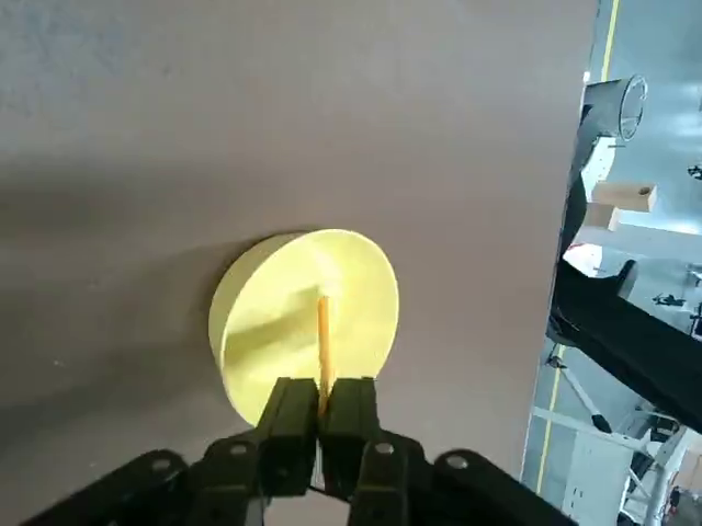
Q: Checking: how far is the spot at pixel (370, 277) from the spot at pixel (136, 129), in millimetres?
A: 151
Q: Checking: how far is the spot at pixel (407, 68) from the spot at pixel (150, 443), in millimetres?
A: 282
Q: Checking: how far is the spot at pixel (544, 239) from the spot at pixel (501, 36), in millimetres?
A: 229
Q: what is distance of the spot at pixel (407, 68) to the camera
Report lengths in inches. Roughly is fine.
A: 11
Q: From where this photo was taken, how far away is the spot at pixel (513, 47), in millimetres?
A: 360
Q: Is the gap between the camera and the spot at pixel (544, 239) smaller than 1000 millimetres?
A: Yep
